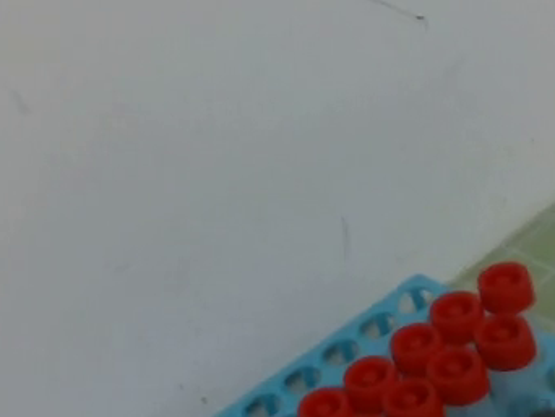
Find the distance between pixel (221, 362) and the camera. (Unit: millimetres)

Roughly 614 millimetres.

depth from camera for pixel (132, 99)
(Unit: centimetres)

Roughly 52.7 centimetres.

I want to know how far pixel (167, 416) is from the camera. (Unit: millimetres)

Roughly 603 millimetres.

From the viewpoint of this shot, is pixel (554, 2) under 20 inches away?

No.

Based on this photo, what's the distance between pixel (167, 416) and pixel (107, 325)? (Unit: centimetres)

Roughly 8.0 centimetres.

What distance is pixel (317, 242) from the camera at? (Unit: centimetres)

Roughly 63.1 centimetres.

